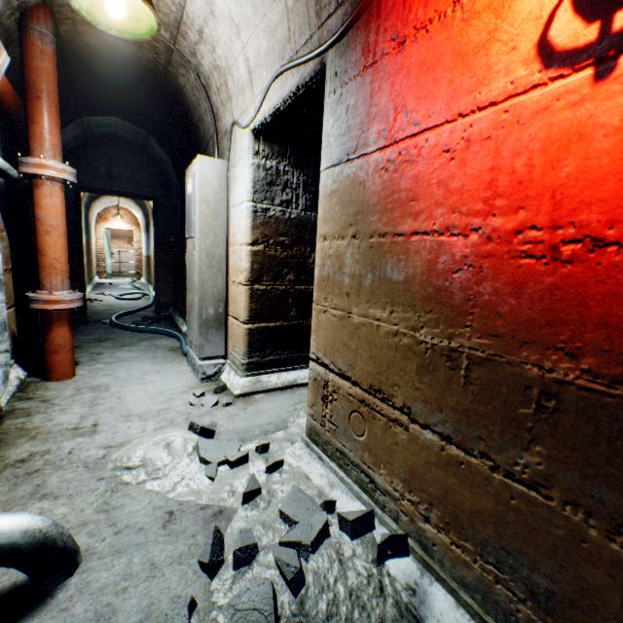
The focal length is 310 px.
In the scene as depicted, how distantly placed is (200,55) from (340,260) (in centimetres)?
248

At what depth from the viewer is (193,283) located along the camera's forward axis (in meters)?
2.92

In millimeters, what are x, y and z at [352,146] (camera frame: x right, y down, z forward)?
(179, -715, 1351)

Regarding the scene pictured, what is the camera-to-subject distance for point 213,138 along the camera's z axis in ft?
10.3

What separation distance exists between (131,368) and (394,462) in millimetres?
2884

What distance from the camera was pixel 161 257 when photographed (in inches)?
234

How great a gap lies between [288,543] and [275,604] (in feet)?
0.60

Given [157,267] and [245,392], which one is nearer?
[245,392]

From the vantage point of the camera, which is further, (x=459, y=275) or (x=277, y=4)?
(x=277, y=4)

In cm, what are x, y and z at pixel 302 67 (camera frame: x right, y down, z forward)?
(-5, -132, 168)

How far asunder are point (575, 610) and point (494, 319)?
2.28 feet

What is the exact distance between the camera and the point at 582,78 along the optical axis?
68 centimetres

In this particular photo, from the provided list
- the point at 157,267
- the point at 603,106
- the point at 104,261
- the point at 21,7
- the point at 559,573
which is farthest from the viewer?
the point at 104,261

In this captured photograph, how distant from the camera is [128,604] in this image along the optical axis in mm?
1027

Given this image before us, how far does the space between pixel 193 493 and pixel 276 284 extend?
66.1 inches

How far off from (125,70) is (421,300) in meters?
4.15

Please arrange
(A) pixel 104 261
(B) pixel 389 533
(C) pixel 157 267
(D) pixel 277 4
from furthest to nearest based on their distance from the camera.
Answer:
(A) pixel 104 261, (C) pixel 157 267, (D) pixel 277 4, (B) pixel 389 533

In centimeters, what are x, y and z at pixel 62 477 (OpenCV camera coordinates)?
(-127, 84, 158)

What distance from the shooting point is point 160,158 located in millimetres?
5293

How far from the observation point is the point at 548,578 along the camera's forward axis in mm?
768

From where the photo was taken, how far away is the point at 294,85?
1.77 meters

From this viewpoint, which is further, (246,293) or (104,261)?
(104,261)

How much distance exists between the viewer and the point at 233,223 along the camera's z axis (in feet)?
9.15
